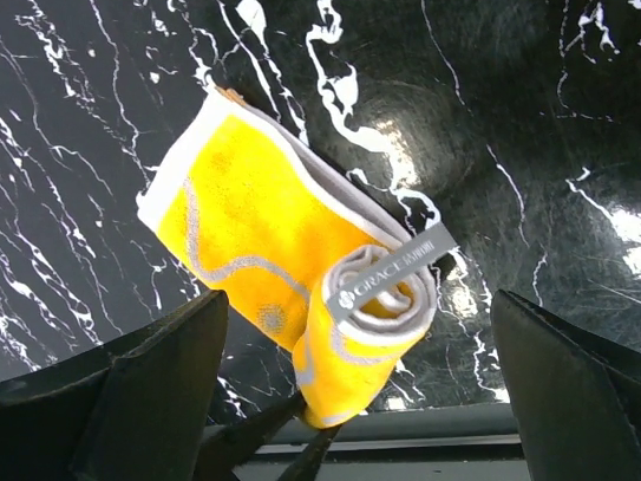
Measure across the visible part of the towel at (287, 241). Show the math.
Physical size ≈ 17.9 cm
Opposite edges: (191, 124), (392, 370)
Size in the image = √((392 - 191)² + (370 - 124)²) = 318 px
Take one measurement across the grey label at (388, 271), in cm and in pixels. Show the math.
Physical size ≈ 6.4 cm
Opposite edges: (329, 310), (449, 233)
Size in the image = √((449 - 329)² + (310 - 233)²) = 143 px
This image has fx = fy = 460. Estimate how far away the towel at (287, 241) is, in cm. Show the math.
Depth = focal length · physical size / size in the image = 460 · 17.9 / 318 = 25.9 cm
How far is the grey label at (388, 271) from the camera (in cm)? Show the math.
Depth = focal length · physical size / size in the image = 460 · 6.4 / 143 = 20.6 cm
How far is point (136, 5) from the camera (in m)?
0.256
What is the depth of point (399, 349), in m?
0.224
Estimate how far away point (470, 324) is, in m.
0.260
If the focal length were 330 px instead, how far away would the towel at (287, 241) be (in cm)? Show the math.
Depth = focal length · physical size / size in the image = 330 · 17.9 / 318 = 18.6 cm
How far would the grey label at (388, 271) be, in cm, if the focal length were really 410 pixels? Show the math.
Depth = focal length · physical size / size in the image = 410 · 6.4 / 143 = 18.3 cm
